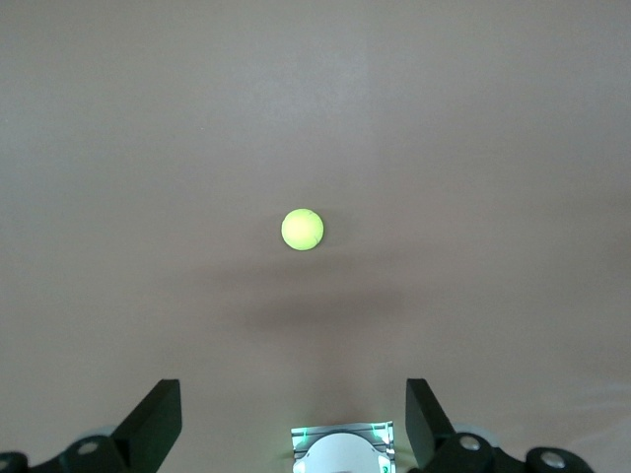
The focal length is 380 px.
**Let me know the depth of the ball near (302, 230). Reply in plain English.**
I'd estimate 59.0 centimeters.

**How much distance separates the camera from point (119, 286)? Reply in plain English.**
About 64.7 centimeters.

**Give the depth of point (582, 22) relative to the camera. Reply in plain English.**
56.5 centimeters, roughly.

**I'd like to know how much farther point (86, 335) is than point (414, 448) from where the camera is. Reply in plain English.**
By about 52.8 centimeters.

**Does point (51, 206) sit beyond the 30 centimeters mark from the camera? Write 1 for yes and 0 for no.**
1

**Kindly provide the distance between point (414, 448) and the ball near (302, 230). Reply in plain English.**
That's roughly 46.6 centimeters.

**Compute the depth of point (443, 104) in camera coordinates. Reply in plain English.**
I'd say 58.9 centimeters.

